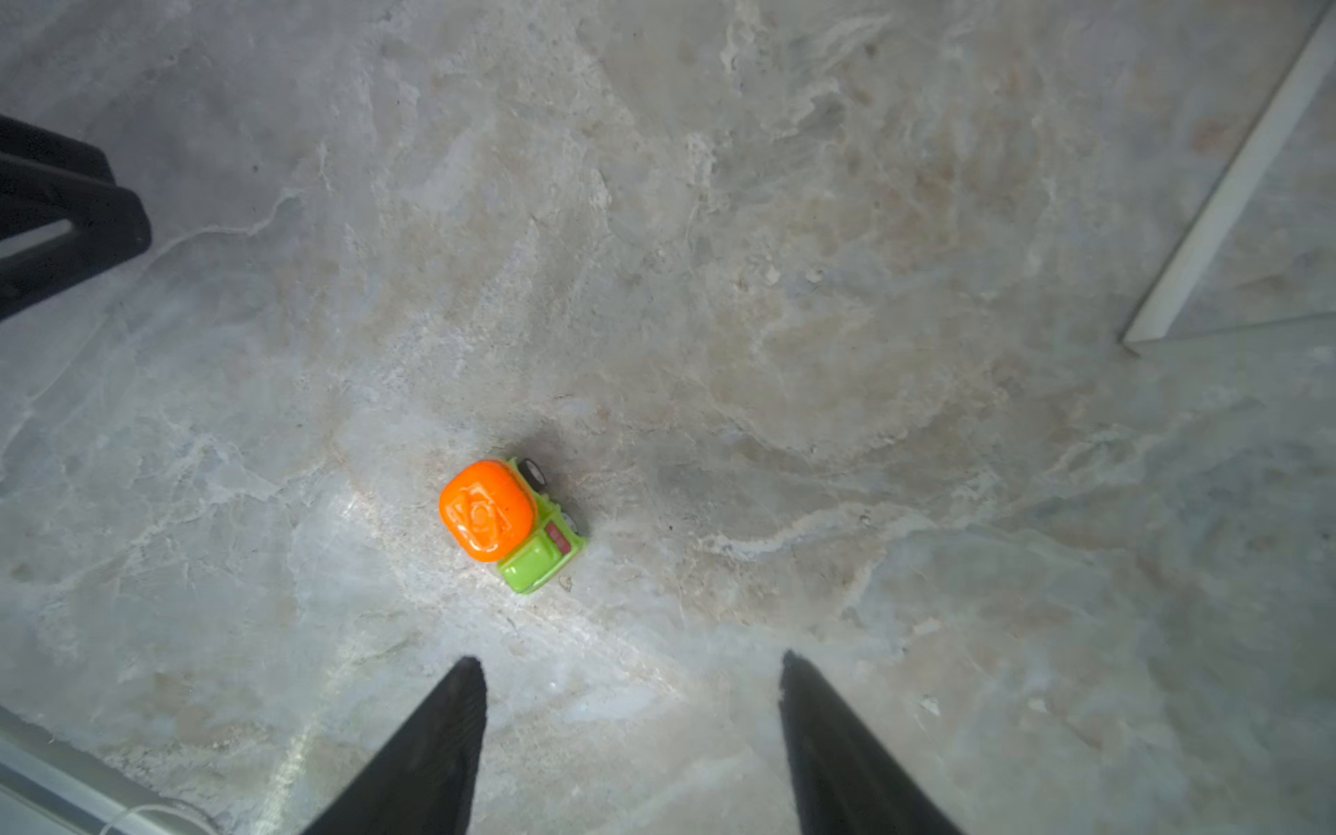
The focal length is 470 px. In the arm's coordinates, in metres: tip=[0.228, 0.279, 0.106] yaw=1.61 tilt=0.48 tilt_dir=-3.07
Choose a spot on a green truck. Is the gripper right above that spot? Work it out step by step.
Green truck: at (510, 525)
Where the gripper would land: (632, 555)
Gap right in the image ≈ -0.039 m
Gap up in the image ≈ 0.019 m
Image right, in the arm's axes = (cos(yaw), sin(yaw)) = (cos(1.61), sin(1.61)) = (-0.039, 0.999)
Image up, in the arm's axes = (-sin(yaw), cos(yaw)) = (-0.999, -0.039)
Move = gap right × image right + gap up × image up = -0.039 × (-0.039, 0.999) + 0.019 × (-0.999, -0.039) = (-0.017, -0.040) m
Goal = tip + move = (0.228, 0.279) + (-0.017, -0.040) = (0.211, 0.239) m
Distance to move = √((-0.017)² + (-0.040)²) = 0.043 m
Lined up (within 0.02 m)? 0.043 ≥ 0.02, so no
